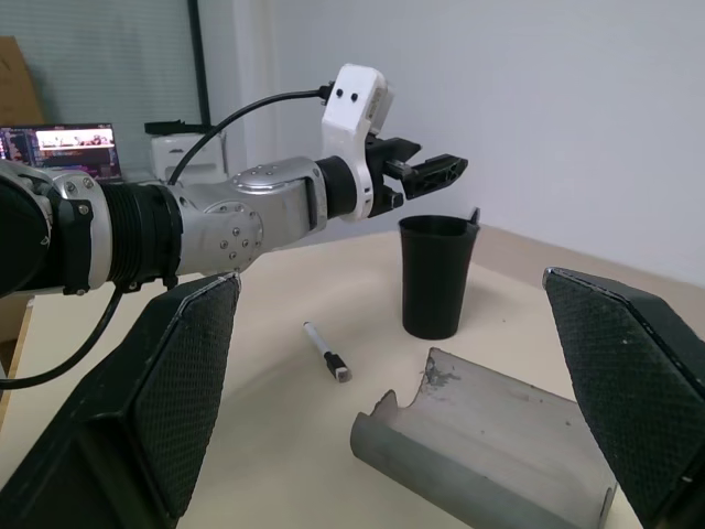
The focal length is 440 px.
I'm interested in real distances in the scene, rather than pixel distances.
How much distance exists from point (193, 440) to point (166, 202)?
20.6cm

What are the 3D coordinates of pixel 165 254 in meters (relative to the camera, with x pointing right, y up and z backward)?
(-0.106, 0.005, -0.252)

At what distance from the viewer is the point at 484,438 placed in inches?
12.44

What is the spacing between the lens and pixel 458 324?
0.483 m

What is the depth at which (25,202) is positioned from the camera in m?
0.186

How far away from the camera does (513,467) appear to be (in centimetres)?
28.8

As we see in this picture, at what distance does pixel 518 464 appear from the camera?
11.44 inches

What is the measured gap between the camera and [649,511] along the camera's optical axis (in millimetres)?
66

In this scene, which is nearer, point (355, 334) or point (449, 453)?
point (449, 453)

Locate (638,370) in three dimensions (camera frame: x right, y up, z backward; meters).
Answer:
(0.047, -0.017, -0.069)

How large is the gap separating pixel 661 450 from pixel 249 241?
0.256 meters

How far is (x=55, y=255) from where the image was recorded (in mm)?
207

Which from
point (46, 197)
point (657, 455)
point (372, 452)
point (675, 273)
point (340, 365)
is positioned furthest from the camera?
point (675, 273)

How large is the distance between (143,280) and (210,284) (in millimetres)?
189

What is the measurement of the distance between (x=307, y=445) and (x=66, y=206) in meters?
0.222

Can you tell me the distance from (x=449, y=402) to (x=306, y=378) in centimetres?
12.7

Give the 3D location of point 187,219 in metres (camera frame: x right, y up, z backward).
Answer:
(-0.094, 0.025, -0.255)

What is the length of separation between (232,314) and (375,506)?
0.732 ft

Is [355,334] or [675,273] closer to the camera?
[355,334]

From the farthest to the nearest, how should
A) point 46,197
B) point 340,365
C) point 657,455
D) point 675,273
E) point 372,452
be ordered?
point 675,273, point 340,365, point 372,452, point 46,197, point 657,455

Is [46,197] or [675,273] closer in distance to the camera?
[46,197]

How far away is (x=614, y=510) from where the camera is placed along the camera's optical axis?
0.831ft

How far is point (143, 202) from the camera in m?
0.242
